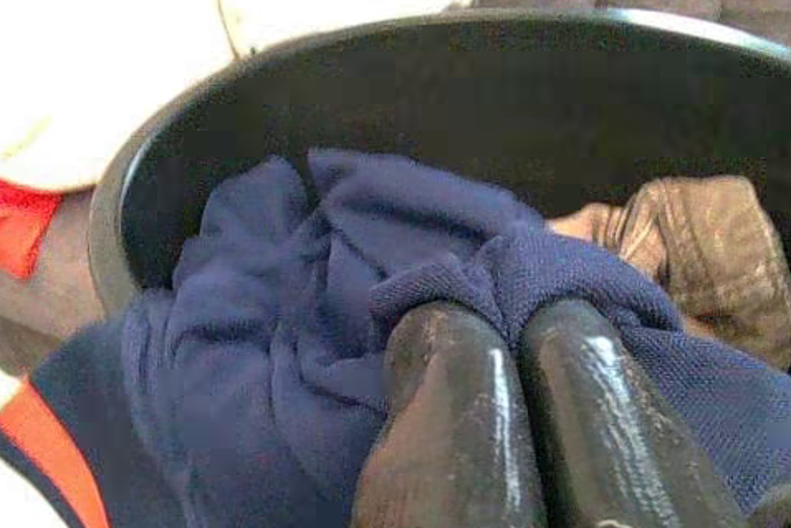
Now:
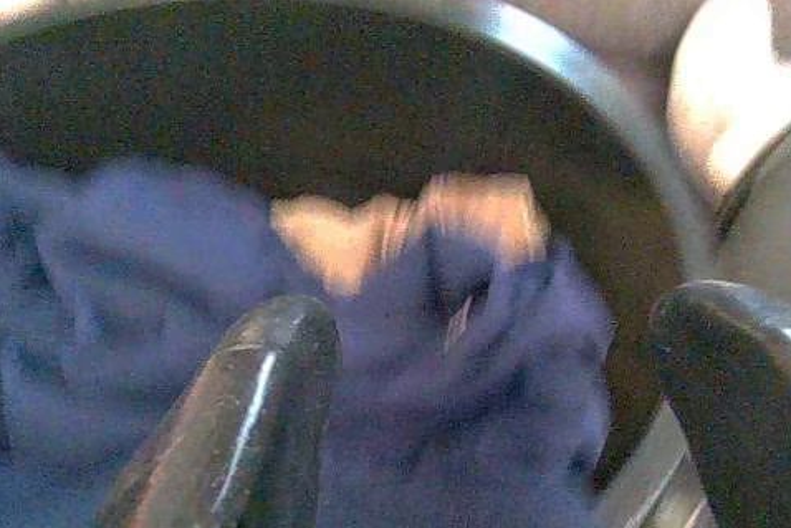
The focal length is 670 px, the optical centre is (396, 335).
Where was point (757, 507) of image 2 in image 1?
on the gripper
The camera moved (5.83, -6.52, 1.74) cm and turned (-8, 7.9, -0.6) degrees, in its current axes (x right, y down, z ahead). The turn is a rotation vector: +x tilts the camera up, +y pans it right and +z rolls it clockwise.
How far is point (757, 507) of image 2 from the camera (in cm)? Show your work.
In image 1: it moves with the camera, so can't triangulate
Depth by eye ≈ 7.8 cm
